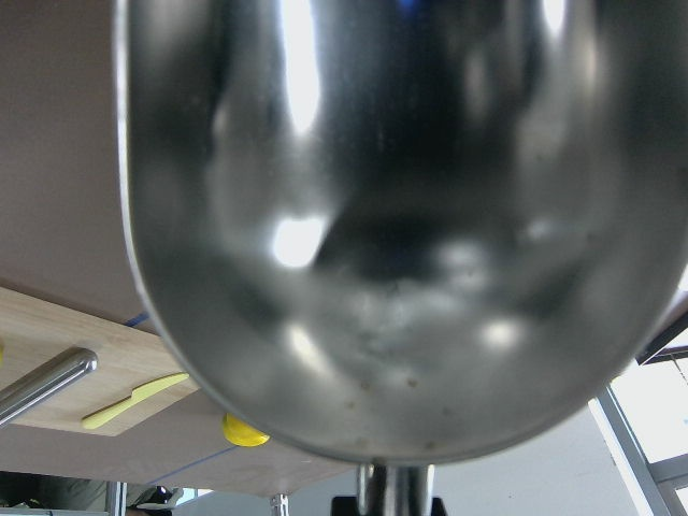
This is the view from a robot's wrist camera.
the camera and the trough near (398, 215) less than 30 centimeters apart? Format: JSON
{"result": true}
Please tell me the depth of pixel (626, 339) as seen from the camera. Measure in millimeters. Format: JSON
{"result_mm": 105}
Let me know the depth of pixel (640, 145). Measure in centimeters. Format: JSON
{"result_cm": 11.0}
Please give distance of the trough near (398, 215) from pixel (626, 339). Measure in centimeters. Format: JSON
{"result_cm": 5.6}
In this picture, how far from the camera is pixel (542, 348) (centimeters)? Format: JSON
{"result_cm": 10.9}
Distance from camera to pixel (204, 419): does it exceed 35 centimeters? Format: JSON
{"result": true}
